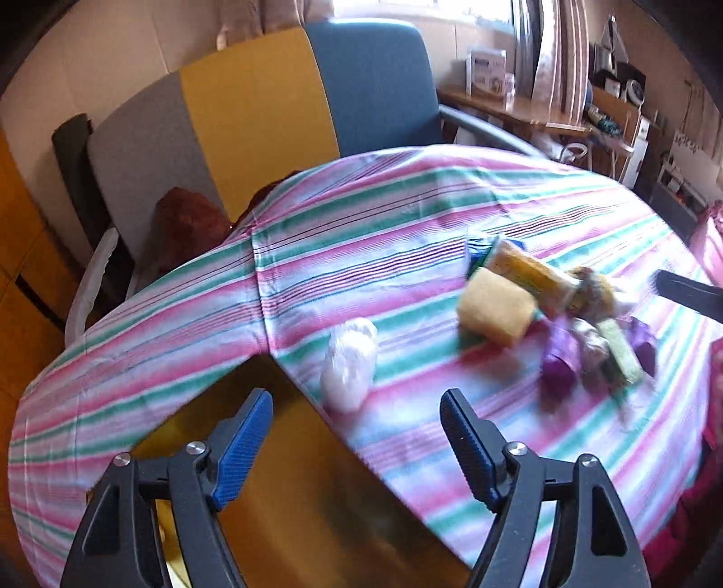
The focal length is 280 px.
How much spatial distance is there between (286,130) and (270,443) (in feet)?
2.483

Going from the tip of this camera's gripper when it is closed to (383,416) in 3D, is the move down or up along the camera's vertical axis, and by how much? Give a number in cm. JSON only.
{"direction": "down", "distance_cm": 4.4}

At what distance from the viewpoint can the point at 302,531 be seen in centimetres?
15.8

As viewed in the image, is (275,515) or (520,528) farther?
(275,515)

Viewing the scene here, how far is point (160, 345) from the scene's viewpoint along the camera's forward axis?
27.3 centimetres

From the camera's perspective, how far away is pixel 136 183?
1.782 feet

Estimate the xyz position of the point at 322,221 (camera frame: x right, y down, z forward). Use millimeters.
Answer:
(-43, -119, 335)

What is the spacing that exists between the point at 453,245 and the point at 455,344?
13.4cm

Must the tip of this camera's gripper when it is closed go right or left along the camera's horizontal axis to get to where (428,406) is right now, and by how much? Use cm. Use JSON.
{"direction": "right", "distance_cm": 5.7}

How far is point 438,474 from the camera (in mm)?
174

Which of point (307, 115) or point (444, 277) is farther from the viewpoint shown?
point (307, 115)

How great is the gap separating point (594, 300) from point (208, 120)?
34.61 inches

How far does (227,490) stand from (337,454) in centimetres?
14.1

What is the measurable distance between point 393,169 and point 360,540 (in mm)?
406

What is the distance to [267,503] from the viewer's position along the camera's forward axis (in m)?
0.172

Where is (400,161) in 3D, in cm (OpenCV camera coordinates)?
(6.2, -21.8, 34.6)

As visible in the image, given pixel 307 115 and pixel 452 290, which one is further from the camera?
pixel 307 115

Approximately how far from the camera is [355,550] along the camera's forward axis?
146 mm

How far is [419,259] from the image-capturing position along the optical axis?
30.2cm

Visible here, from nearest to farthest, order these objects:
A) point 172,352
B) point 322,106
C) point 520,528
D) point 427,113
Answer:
point 520,528
point 172,352
point 322,106
point 427,113

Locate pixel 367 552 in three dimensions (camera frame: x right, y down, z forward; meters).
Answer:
(0.008, 0.168, 0.145)

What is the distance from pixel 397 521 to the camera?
6.13 inches

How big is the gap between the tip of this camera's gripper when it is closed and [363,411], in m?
0.089

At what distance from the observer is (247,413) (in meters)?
0.091

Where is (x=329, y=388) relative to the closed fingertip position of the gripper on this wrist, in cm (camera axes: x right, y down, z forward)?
(-1.9, 1.7, 6.4)

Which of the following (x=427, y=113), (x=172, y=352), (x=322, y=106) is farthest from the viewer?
(x=427, y=113)

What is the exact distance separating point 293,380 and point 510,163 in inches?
19.15
